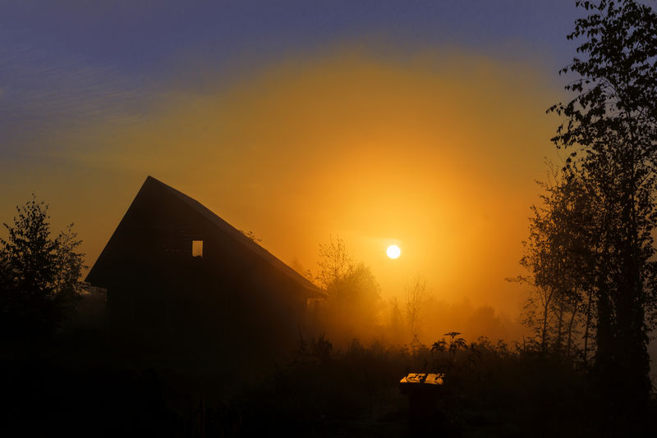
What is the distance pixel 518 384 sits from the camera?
16.4 metres

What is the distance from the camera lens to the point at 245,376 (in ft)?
59.5

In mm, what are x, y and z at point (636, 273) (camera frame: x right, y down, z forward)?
(8917, 1579, 15234)

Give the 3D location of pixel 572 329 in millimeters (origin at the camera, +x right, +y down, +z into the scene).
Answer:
(15767, 7128, 34000)

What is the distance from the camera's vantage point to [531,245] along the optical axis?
31.0 m

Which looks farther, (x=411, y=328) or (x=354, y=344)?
(x=411, y=328)

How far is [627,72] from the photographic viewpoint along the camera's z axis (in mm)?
15797

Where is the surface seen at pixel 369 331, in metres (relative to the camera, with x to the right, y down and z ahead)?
(3.94, 10.96, 51.12)

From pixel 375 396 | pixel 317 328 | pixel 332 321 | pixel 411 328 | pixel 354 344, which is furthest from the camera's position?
pixel 411 328

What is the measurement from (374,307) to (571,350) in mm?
45345

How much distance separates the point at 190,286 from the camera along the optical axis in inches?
1003

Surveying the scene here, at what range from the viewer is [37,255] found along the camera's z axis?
76.9 feet

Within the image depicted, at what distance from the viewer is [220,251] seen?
83.1ft

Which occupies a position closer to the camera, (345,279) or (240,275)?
(240,275)

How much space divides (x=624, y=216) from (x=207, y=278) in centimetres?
1779

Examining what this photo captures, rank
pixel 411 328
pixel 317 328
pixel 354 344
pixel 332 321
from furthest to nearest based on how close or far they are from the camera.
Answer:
1. pixel 411 328
2. pixel 332 321
3. pixel 317 328
4. pixel 354 344

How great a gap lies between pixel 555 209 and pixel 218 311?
19464 millimetres

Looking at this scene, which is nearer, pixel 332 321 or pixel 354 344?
pixel 354 344

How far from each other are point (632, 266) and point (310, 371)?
10.2 metres

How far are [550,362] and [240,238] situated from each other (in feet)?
48.9

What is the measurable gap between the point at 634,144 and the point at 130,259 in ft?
73.3

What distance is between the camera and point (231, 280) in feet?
82.3

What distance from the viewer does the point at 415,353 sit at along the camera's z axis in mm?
26906
